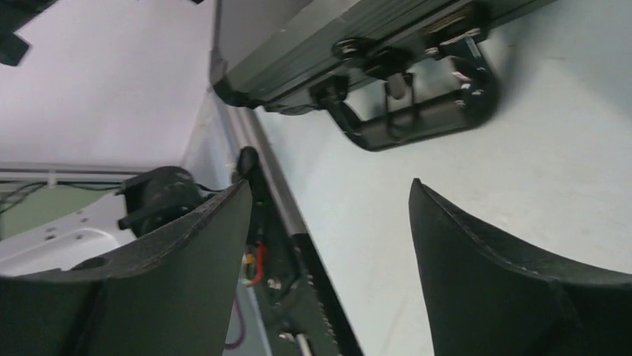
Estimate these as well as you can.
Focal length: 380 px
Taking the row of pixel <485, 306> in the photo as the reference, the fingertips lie above it.
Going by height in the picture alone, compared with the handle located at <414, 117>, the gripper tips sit lower.
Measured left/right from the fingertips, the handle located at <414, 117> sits 0.058 m right.
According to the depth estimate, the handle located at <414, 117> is 0.257 m from the camera.
